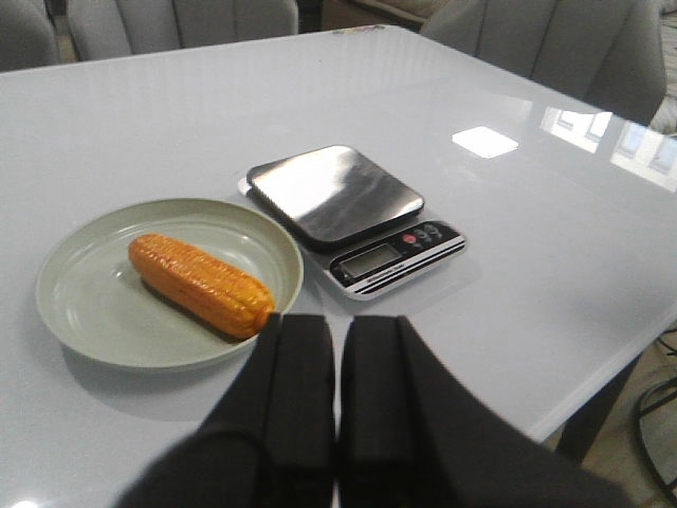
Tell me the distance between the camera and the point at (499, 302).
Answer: I'd say 459 mm.
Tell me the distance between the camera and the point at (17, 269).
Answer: I'd say 435 mm.
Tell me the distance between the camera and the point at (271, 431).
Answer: I'd say 76 mm.
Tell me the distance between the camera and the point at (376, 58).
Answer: I'd say 952 mm.
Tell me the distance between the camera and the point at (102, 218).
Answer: I'd say 453 mm.
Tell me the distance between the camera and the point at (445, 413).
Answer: I'd say 74 mm.
